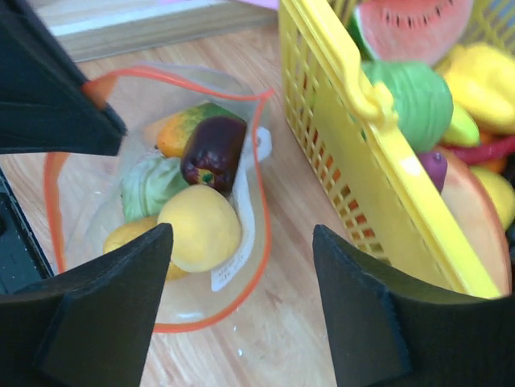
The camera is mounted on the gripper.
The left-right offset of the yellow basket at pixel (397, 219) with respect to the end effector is 10cm right.
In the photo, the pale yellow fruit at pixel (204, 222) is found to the left of the gripper.
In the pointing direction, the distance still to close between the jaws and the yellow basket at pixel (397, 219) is 4cm.
